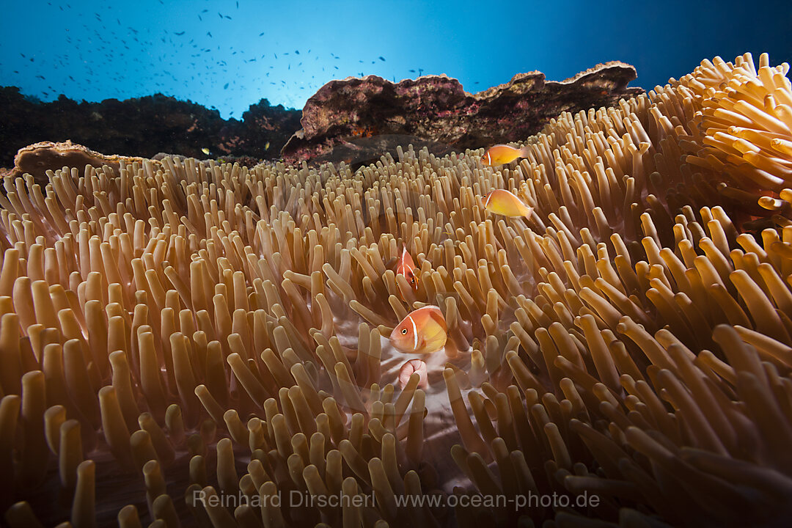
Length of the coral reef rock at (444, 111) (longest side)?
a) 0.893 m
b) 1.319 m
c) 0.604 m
b
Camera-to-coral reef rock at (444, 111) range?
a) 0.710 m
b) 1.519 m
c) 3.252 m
b
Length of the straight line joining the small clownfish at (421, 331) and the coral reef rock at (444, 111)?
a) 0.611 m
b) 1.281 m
b
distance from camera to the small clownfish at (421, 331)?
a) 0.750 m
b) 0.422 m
b
